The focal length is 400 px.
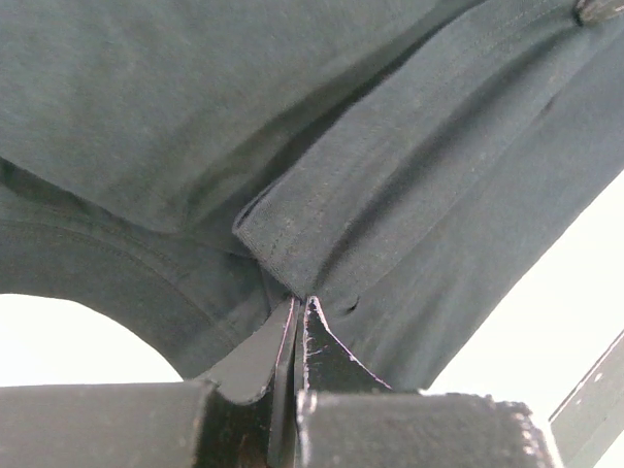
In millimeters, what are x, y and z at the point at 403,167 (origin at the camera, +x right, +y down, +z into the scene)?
(42, -30, 182)

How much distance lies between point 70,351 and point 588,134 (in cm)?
30.2

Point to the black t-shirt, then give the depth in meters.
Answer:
(399, 171), 0.182 meters

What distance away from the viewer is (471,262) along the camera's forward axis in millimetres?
231

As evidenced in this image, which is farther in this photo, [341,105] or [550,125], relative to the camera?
[550,125]

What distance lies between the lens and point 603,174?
0.261 meters

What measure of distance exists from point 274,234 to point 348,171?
40mm

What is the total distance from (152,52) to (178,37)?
10 mm

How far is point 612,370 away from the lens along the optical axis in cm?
34.3

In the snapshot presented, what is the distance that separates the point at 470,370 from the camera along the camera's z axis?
261 millimetres

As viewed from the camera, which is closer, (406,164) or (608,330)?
(406,164)

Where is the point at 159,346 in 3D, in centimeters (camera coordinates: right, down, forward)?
(-6.1, 4.5, 16.1)

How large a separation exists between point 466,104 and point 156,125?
13.8 cm

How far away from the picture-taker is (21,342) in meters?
0.147

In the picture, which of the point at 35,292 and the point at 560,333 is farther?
the point at 560,333

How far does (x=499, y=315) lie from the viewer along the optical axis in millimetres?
258

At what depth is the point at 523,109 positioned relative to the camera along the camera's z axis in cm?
19.6

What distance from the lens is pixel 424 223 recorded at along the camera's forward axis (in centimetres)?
18.9
